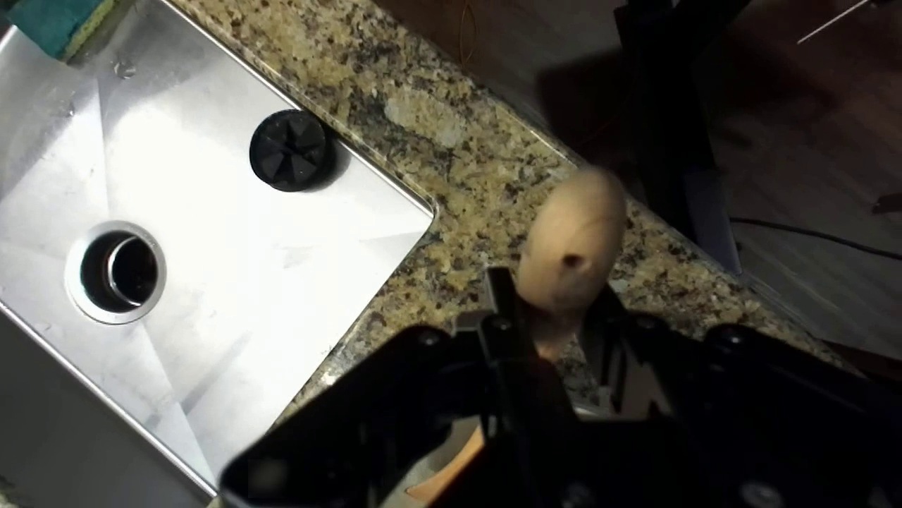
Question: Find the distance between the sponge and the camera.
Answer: 540 mm

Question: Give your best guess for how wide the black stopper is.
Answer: 83 mm

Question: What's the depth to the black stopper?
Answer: 519 mm

